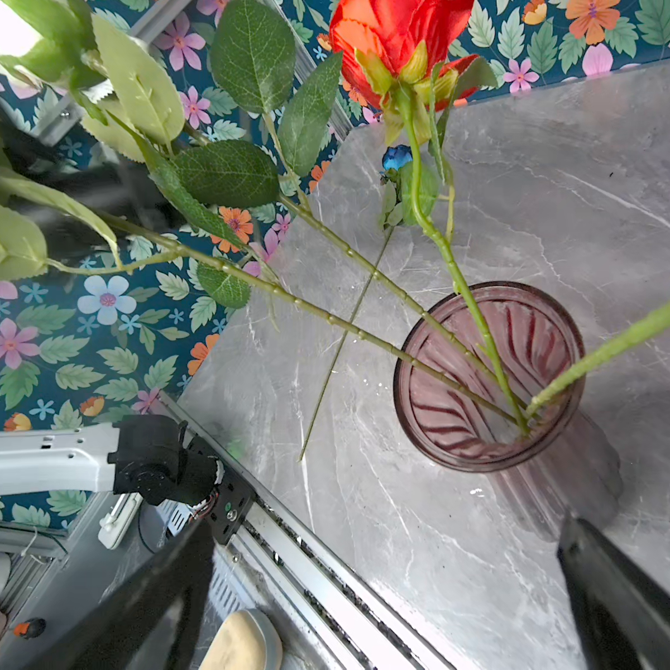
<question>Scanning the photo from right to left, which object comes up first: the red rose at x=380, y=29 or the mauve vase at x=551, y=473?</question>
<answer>the mauve vase</answer>
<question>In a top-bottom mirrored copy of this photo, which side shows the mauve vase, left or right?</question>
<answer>right</answer>
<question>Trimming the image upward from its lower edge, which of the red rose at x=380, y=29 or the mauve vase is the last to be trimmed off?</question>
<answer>the red rose</answer>
